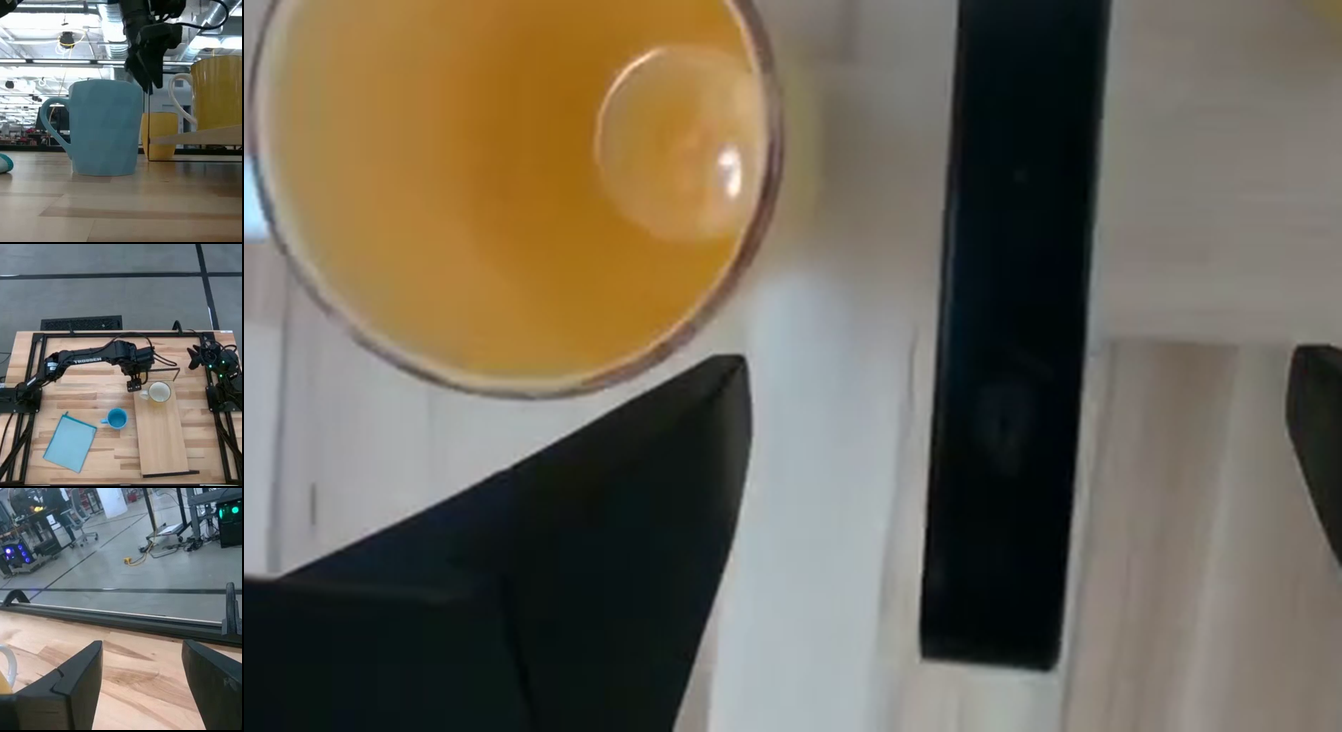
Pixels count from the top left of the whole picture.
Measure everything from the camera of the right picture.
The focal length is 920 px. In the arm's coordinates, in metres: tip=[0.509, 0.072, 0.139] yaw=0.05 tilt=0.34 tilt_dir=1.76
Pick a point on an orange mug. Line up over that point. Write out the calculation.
Orange mug: at (511, 123)
Where the gripper would land: (995, 296)
Error right in the image ≈ -0.102 m
Error up in the image ≈ 0.041 m
Image right, in the arm's axes = (cos(yaw), sin(yaw)) = (cos(0.05), sin(0.05)) = (0.999, 0.050)
Image up, in the arm's axes = (-sin(yaw), cos(yaw)) = (-0.050, 0.999)
Move = error right · image right + error up · image up = -0.102 · (0.999, 0.050) + 0.041 · (-0.050, 0.999) = (-0.104, 0.036) m
Target = tip + move = (0.509, 0.072) + (-0.104, 0.036) = (0.405, 0.108) m
Distance to move = √((-0.104)² + 0.036²) = 0.110 m
Lined up before the move (within 0.02 m)? 0.110 ≥ 0.02, so no
